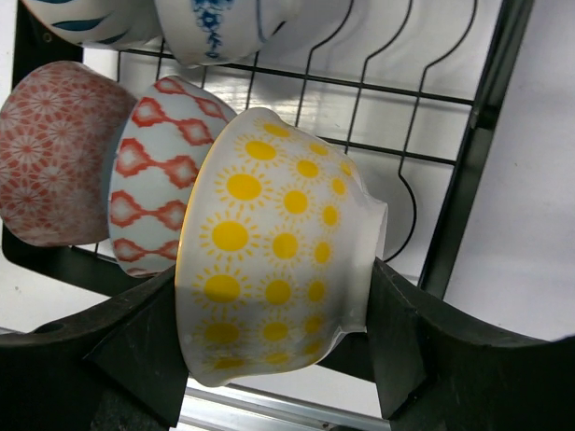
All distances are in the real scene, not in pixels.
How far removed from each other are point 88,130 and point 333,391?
0.250m

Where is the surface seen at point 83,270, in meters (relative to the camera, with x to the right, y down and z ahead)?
(-0.152, 0.041, 0.275)

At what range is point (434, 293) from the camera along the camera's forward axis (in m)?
0.210

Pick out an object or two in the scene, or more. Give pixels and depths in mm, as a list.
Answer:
- yellow sun-patterned bowl (280,248): 112 mm

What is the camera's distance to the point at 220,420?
12.55 inches

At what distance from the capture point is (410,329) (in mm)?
82

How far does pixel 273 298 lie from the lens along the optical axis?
0.113 m

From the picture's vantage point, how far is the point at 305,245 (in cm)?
11.4

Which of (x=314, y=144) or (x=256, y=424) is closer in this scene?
(x=314, y=144)

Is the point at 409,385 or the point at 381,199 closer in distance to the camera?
the point at 409,385

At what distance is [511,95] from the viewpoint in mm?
225

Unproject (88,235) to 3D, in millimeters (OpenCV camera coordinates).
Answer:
(-118, 12, 218)

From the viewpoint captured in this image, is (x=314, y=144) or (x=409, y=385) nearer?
(x=409, y=385)

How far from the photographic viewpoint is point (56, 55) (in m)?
0.253

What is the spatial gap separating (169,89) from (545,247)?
0.246 meters

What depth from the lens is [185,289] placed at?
4.26 inches

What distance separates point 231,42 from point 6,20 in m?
0.261

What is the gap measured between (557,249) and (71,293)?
1.299 ft
